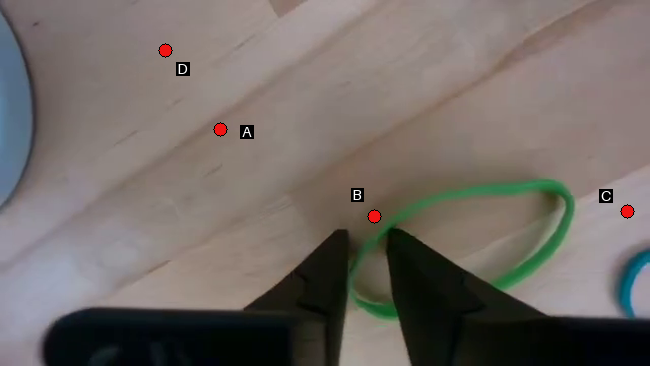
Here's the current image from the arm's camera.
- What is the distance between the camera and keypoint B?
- It's about 10.0 centimeters away.
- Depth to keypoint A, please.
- Approximately 9.7 centimeters.
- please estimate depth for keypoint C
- It's 9.6 centimeters away.
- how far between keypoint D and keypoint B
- roughly 7.8 centimeters
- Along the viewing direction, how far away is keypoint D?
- Maybe 9.4 centimeters.
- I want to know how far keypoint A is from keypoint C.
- Estimated: 12.3 centimeters.
